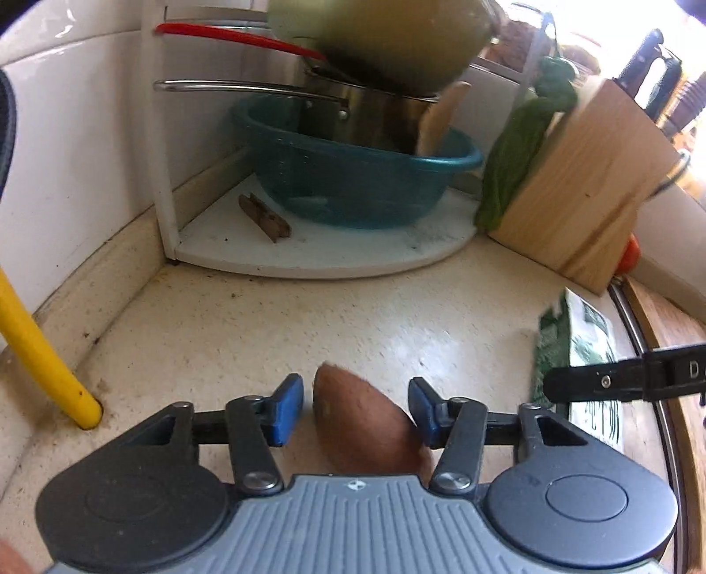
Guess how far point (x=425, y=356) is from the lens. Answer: That's 7.7 inches.
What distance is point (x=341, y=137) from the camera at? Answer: Looks like 8.8 inches.
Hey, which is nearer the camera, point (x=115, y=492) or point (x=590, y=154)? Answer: Point (x=115, y=492) is closer to the camera.
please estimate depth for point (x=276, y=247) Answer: About 8.7 inches.
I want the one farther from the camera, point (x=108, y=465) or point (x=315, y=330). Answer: That's point (x=315, y=330).
